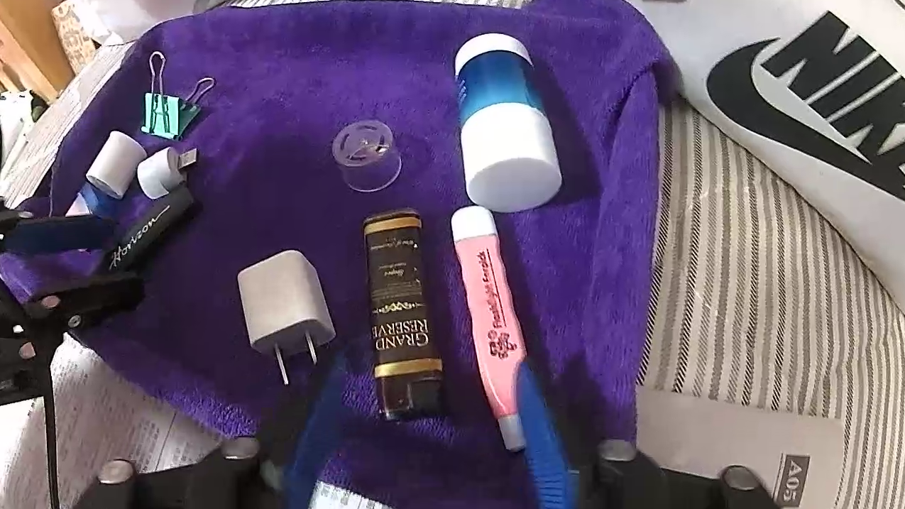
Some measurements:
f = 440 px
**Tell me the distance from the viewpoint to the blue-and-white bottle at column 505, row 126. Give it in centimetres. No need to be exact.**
15 centimetres.

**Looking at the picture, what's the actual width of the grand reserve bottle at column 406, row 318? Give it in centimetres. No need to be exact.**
2 centimetres.

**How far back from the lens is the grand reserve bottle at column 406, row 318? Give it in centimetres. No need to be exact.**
15 centimetres.

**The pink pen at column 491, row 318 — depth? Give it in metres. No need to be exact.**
0.14 metres.

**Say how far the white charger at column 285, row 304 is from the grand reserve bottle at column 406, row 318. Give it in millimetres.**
42 millimetres.

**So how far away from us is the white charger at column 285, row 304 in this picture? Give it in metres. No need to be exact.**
0.14 metres.

